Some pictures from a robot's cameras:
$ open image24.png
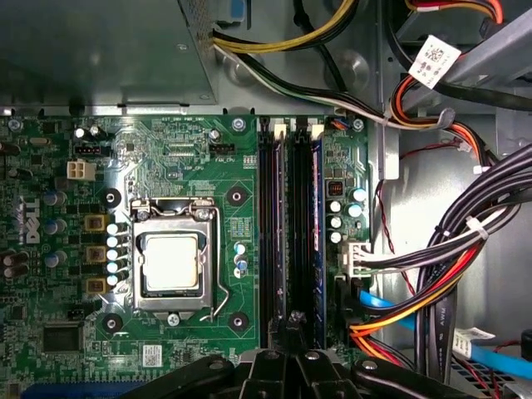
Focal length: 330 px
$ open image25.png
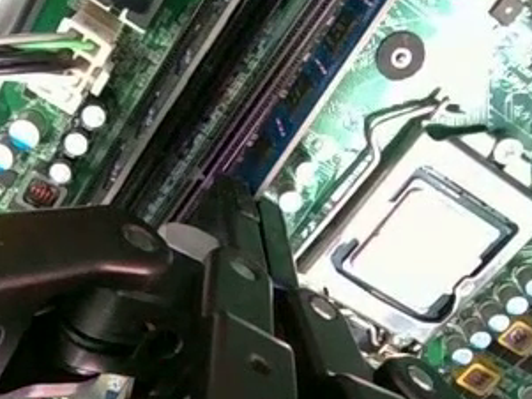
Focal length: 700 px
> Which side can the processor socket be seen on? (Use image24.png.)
left
